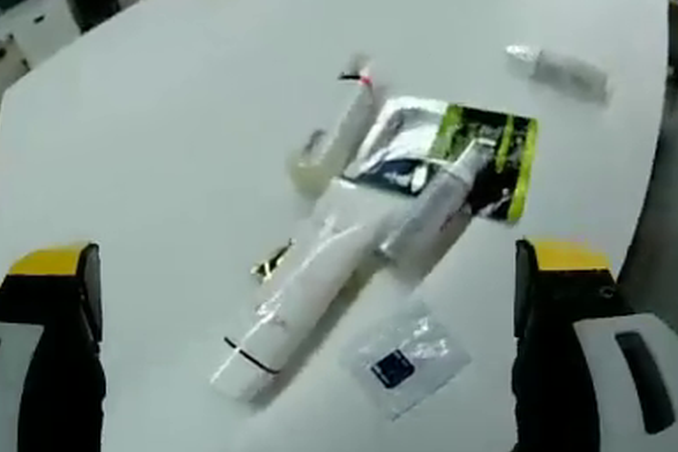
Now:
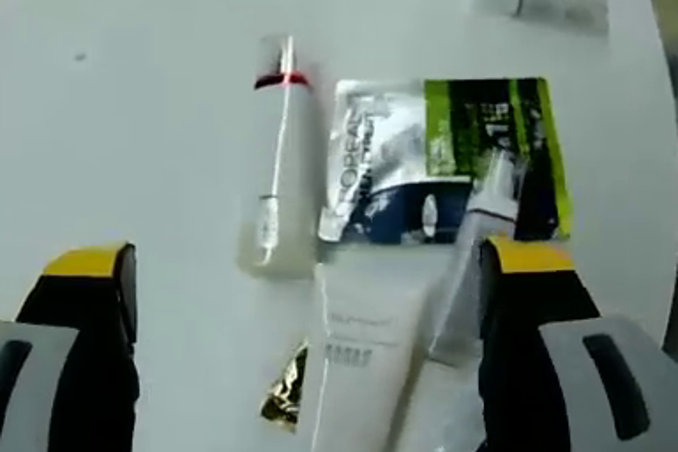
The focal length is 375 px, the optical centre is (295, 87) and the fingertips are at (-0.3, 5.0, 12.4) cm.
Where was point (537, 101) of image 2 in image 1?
[525, 133]
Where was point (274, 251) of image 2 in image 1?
[310, 163]
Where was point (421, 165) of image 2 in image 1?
[424, 149]
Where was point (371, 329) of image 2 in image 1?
[345, 223]
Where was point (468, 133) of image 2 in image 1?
[464, 139]
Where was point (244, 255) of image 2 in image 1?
[290, 159]
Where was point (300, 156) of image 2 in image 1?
[350, 128]
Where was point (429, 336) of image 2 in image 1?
[380, 244]
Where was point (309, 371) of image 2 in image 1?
[295, 244]
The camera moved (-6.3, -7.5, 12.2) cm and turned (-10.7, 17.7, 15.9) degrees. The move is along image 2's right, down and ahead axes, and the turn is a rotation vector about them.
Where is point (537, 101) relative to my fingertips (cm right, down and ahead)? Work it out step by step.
Match in image 1: (525, 133)
Lens distortion: large, but it mostly cancels out here
Without the rotation = (525, 133) rotated by (10.7, -17.7, -15.9) degrees = (384, 19)
Disparity in x = 384 - 537 = -153 px
Pixels from centre = 384 - 295 = 89 px
Depth = (focal length * move right - pixels from centre * move ahead) / disparity = (375 * (-6.3) - 89 * 12.2) / (-153) = (-2362.5 - 1085.8) / (-153) = -3448.3 / (-153) = 22.5 cm
Right of the camera ≈ 17.1 cm
Down from the camera ≈ 1.0 cm
From the fingertips = (right, down, depth) - fingertips = (17.1, 1.0, 22.5) - (-0.3, 5.0, 12.4) = (17.4, -4.0, 10.1) cm
Is that point where the fingertips would close? no
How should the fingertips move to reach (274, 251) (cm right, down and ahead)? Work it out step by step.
Match in image 1: (310, 163)
Lens distortion: too large to triangulate
Depth ≈ 18.4 cm
Right of the camera ≈ -1.1 cm
Down from the camera ≈ 8.6 cm
From the fingertips = (right, down, depth) - fingertips = (-1.1, 8.6, 18.4) - (-0.3, 5.0, 12.4) = (-0.8, 3.6, 6.0) cm
Is that point where the fingertips would close? no
